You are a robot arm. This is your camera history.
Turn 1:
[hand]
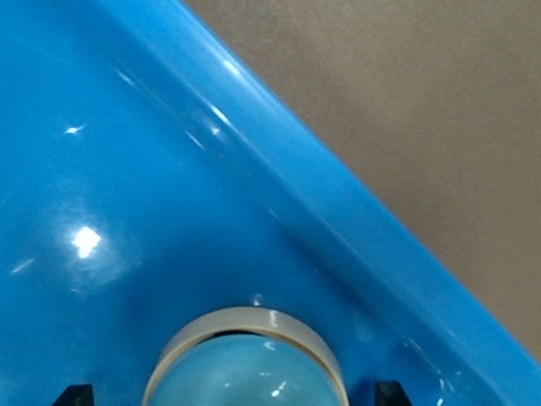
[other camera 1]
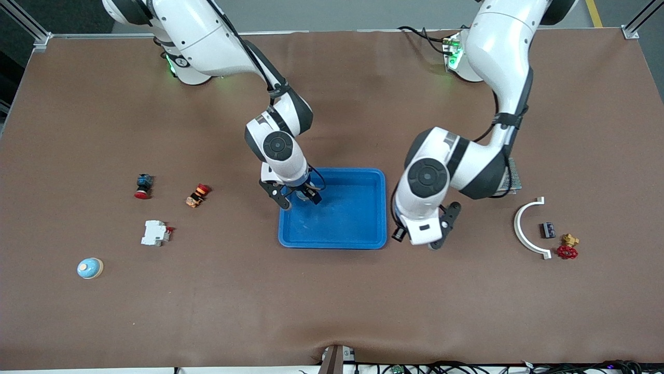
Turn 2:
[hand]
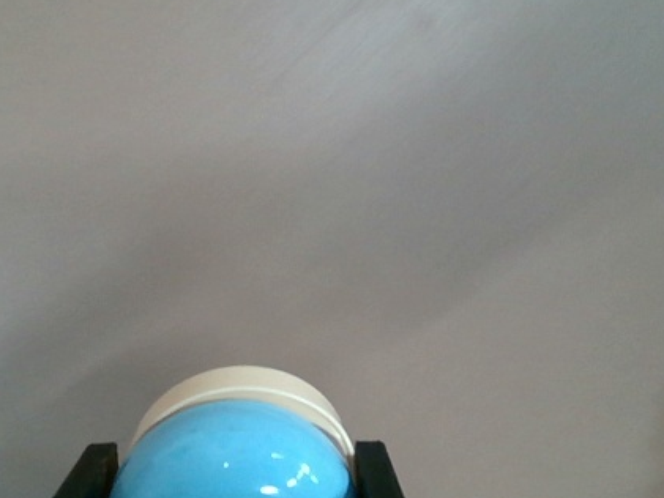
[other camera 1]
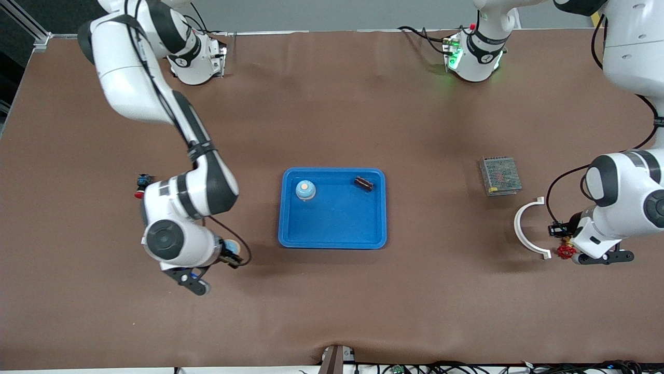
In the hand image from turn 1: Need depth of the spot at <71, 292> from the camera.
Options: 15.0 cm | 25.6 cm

15.0 cm

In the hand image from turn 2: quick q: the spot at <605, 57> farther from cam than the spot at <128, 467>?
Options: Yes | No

Yes

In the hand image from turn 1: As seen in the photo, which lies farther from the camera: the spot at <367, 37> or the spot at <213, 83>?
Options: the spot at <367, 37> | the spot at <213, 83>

the spot at <367, 37>

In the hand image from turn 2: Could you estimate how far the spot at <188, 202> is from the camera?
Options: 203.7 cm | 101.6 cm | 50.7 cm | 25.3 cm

25.3 cm

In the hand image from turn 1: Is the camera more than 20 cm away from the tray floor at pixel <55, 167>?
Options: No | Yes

No

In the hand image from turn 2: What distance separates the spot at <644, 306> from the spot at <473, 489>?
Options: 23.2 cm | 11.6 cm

11.6 cm

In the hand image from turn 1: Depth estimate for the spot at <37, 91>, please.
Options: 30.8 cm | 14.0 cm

14.0 cm

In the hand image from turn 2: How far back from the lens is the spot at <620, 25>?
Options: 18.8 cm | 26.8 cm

26.8 cm

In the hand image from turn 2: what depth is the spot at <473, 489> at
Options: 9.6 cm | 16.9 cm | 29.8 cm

29.8 cm

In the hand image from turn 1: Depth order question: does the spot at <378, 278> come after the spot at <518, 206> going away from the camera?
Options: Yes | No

No

